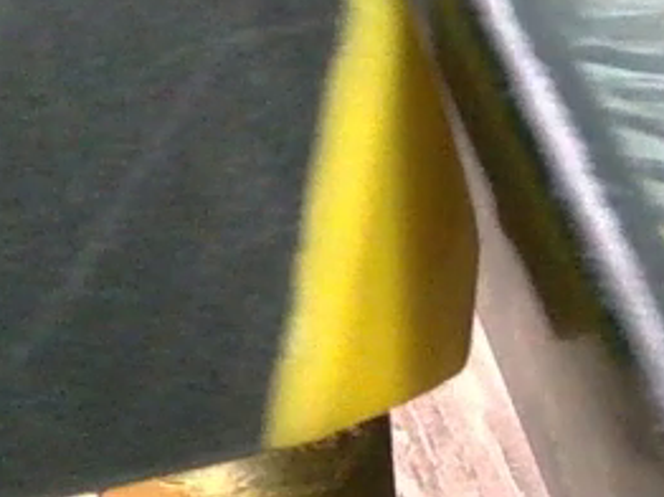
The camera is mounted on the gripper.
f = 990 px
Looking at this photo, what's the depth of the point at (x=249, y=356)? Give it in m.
0.062 meters

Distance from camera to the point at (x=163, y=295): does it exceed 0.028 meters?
Yep

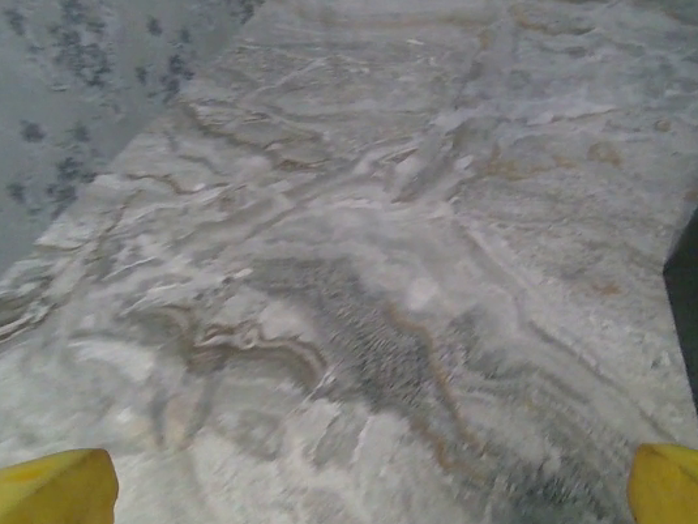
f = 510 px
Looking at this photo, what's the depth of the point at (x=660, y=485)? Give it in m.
0.081 meters

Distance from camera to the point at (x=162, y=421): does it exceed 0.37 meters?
Nope

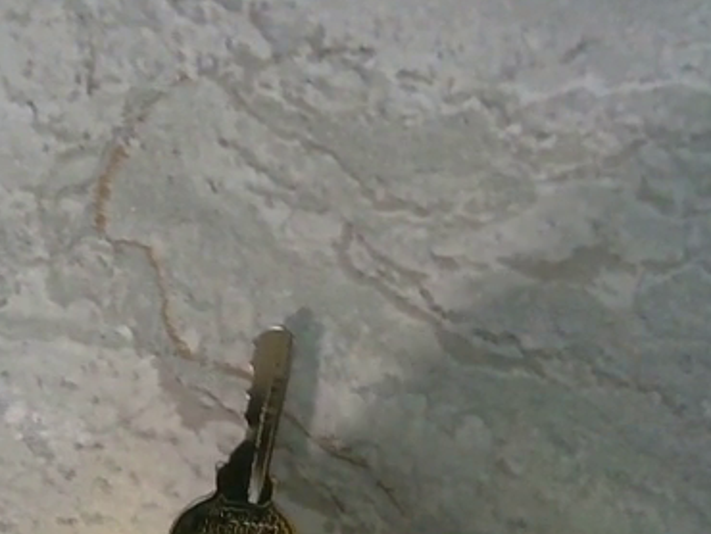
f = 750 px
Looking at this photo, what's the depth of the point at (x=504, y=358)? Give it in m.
0.089 meters

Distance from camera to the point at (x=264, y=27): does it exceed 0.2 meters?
Nope

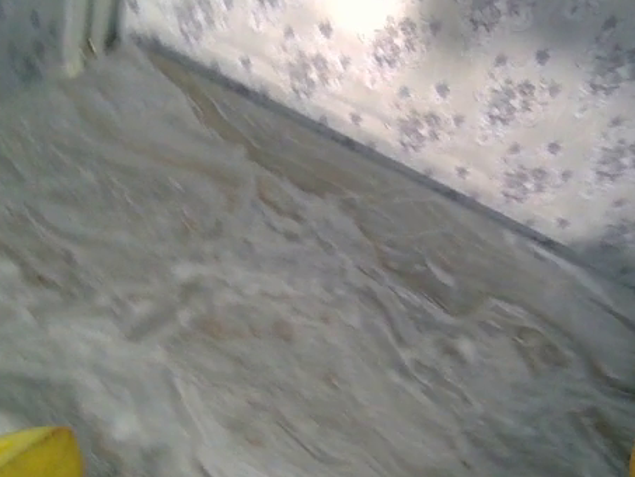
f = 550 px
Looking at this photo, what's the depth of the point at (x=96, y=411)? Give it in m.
0.277 meters

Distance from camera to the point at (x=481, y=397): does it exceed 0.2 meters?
Yep

